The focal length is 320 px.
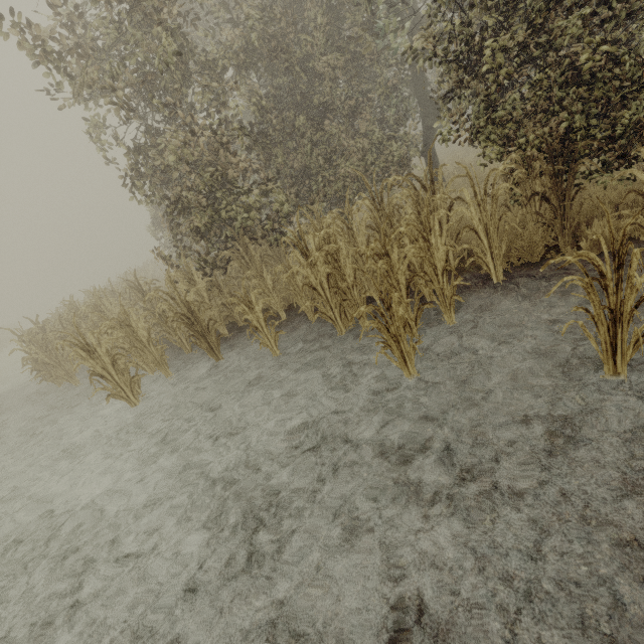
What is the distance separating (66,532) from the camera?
3.73 metres

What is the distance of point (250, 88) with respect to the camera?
27.1ft

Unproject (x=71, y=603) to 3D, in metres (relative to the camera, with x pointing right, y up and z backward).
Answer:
(-2.23, -2.51, -2.88)

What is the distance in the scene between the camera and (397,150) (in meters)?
8.84

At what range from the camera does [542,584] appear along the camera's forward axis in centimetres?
175

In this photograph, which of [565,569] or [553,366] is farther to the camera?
[553,366]

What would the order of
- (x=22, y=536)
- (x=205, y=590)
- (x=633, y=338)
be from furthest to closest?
(x=22, y=536) > (x=205, y=590) > (x=633, y=338)

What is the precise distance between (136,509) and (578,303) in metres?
5.42

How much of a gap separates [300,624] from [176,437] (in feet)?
10.4

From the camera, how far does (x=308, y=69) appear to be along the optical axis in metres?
7.43

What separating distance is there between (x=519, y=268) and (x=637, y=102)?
2.10 meters

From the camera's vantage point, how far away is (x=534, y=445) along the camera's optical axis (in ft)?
7.94

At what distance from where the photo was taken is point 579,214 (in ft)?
14.2

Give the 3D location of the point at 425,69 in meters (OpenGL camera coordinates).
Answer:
(2.03, 4.95, -6.33)

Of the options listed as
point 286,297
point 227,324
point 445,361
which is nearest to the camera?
point 445,361

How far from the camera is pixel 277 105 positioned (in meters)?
8.08

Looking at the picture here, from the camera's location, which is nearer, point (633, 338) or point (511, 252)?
point (633, 338)

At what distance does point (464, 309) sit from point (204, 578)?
4061 mm

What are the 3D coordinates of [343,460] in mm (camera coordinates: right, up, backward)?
(203, -1299, -3023)

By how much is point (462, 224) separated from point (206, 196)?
560 cm

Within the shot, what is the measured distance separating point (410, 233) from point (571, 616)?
3.21 m

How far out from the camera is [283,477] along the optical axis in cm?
314
